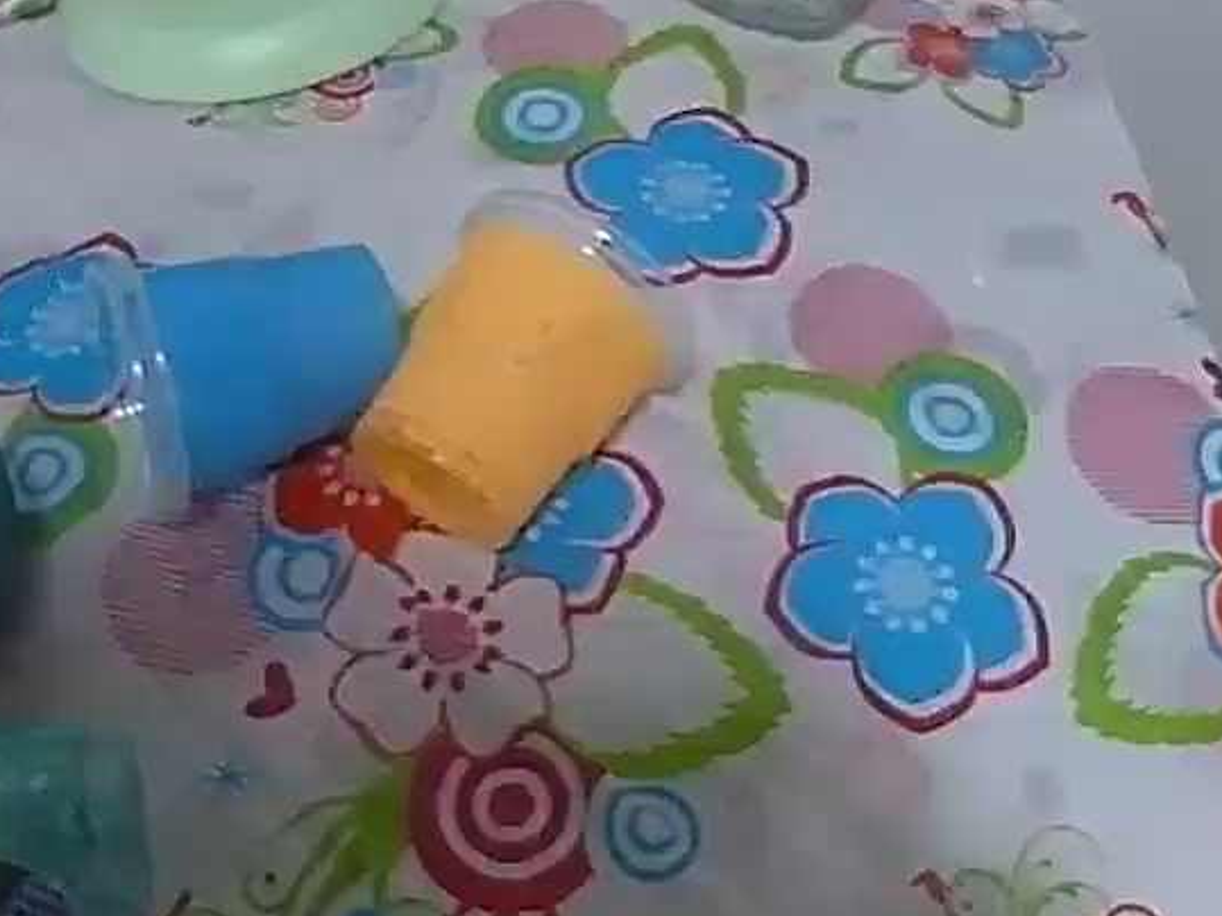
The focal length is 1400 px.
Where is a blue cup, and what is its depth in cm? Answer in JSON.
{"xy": [279, 354], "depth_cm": 37.5}
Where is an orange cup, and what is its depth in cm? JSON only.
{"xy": [545, 334], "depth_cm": 37.1}
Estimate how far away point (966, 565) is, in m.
0.402
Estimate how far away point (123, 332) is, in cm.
36.3
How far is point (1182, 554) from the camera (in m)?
0.407
